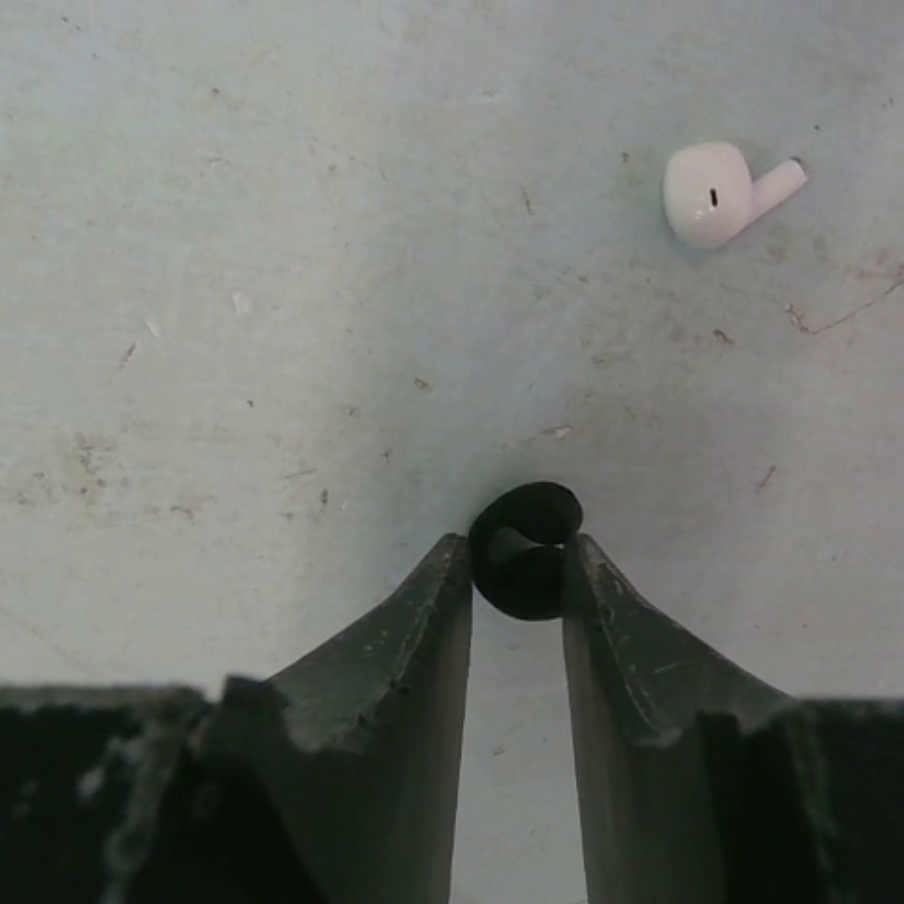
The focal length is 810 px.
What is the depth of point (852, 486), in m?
0.20
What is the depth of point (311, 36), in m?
0.12
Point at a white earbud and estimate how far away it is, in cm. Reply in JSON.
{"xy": [716, 198], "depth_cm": 13.7}
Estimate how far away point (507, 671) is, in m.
0.17
